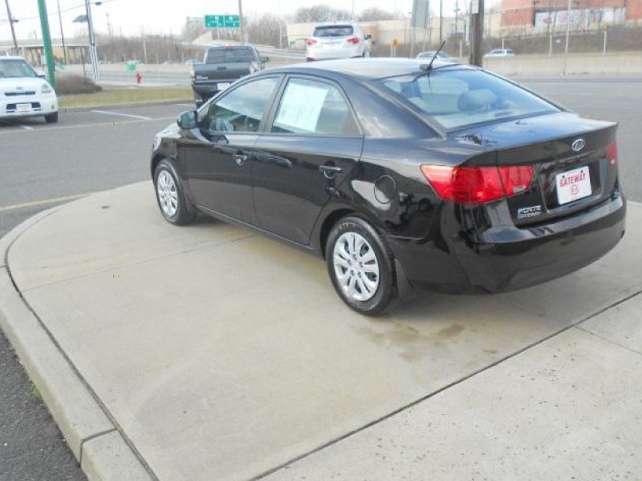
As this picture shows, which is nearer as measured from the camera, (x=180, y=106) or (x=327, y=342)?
(x=327, y=342)

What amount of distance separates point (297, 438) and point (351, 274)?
1329 mm

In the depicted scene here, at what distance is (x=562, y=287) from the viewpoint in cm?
410

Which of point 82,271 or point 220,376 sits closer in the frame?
point 220,376

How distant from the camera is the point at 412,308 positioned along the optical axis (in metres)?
3.90

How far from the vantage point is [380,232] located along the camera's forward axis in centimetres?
355

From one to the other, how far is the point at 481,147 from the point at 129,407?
2.17m

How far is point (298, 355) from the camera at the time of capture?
3390 millimetres

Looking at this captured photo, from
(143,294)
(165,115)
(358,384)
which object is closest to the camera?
(358,384)

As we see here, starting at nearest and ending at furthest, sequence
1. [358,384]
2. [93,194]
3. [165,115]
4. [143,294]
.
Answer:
[358,384] → [143,294] → [93,194] → [165,115]

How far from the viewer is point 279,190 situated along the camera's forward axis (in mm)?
4291

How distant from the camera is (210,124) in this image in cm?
520

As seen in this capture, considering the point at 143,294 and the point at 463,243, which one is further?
the point at 143,294

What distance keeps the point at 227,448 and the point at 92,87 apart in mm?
25943

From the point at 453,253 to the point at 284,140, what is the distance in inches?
62.6

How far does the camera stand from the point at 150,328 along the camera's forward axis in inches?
148

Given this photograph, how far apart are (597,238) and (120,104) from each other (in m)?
18.0

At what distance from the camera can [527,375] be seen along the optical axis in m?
3.11

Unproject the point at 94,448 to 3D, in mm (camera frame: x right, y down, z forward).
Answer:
(-967, 888, 2641)

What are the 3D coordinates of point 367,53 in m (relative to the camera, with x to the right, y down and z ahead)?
(1.59, -6.41, 20.94)

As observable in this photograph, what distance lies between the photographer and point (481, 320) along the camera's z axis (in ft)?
12.2

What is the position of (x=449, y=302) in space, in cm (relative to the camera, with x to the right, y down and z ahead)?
(83, 40, 398)

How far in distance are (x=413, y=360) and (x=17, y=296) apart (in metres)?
2.76
